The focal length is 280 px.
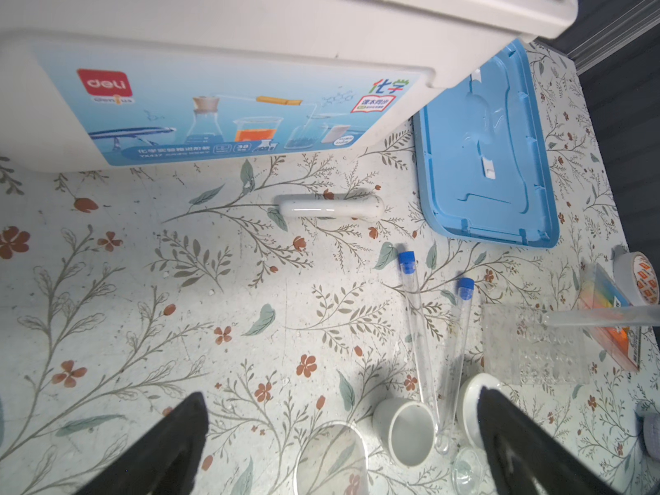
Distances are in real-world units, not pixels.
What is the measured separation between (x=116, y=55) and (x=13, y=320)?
156 mm

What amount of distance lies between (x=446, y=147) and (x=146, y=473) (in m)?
0.363

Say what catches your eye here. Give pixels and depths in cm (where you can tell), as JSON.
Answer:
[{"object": "clear rack", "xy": [533, 347]}, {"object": "rod", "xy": [328, 208], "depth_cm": 24.4}]

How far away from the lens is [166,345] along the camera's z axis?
0.191m

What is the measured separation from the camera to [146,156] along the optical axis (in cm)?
18.1

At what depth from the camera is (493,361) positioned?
300 mm

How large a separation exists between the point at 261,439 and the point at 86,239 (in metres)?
0.171

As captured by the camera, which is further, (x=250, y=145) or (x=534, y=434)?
(x=250, y=145)

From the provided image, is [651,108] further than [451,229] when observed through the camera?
Yes

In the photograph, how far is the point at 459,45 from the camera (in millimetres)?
152

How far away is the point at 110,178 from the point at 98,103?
3.37 inches

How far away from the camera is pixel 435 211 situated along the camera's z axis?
310mm

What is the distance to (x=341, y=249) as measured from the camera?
257 mm

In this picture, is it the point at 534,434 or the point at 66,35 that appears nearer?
the point at 534,434

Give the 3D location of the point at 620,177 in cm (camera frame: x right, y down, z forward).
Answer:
(61.2, -13.8, 55.4)

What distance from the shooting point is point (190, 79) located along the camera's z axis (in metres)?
0.127

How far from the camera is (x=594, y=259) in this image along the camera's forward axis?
17.33 inches

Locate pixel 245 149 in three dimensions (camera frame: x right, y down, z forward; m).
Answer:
(-0.061, -0.068, 0.208)
